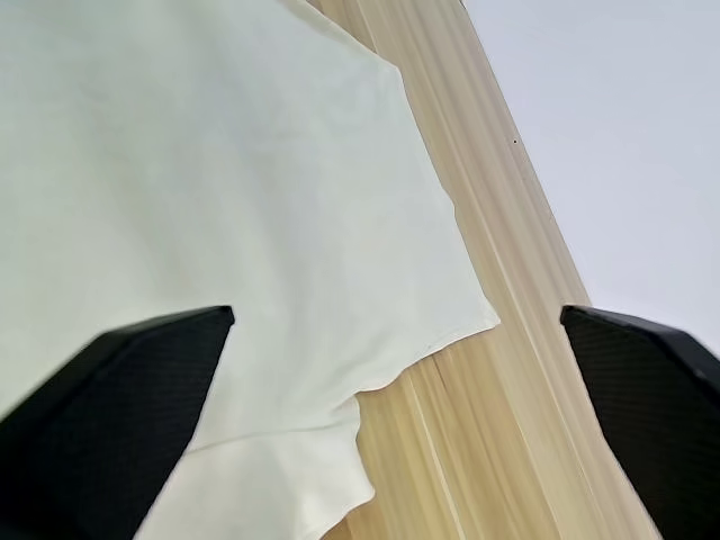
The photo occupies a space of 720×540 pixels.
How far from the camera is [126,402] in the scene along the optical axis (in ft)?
0.205

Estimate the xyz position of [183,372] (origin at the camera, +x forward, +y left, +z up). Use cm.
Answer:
(7.8, 4.1, -2.0)

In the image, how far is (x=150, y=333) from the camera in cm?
6.7

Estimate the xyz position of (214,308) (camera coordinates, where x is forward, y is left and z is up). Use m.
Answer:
(0.094, 0.042, -0.006)

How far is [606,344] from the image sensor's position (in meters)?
0.077

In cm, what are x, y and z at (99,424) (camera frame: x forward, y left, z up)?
(5.8, 4.5, -2.3)

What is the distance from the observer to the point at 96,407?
57 millimetres

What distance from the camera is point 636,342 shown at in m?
0.068

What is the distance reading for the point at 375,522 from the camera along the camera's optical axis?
18.9cm

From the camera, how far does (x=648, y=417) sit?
0.216ft

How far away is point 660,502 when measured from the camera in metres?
0.063

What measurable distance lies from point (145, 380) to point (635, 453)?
100 millimetres

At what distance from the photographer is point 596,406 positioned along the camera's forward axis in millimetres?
87
